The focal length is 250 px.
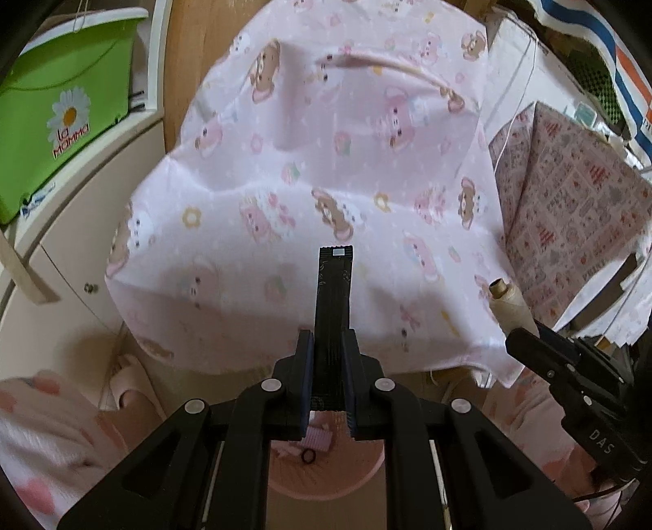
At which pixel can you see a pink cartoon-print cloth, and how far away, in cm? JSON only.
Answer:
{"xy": [285, 171], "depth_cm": 31.8}

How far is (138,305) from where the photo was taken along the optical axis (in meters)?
0.215

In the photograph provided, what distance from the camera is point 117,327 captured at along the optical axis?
0.447 metres

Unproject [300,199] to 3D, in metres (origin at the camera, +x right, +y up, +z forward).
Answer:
(-0.031, 0.095, 0.320)

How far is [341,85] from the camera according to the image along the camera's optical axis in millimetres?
243

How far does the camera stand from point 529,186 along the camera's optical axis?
379 millimetres

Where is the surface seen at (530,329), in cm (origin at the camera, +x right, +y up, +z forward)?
(13.7, -3.8, 12.1)

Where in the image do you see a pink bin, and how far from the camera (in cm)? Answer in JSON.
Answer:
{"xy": [326, 481], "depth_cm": 32.9}

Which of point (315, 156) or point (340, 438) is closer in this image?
point (315, 156)

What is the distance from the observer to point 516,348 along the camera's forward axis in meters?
0.116

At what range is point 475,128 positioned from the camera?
0.276 m

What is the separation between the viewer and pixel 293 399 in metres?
0.075

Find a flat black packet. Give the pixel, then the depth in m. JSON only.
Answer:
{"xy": [335, 294], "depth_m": 0.143}

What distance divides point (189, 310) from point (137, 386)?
0.409 metres

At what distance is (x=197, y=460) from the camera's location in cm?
4.7

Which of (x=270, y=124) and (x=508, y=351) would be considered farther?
(x=270, y=124)

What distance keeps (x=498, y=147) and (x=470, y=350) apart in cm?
48.0

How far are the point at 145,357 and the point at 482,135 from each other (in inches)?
33.80

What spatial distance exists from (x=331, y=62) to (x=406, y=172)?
0.185 metres

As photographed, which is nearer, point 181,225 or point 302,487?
point 181,225
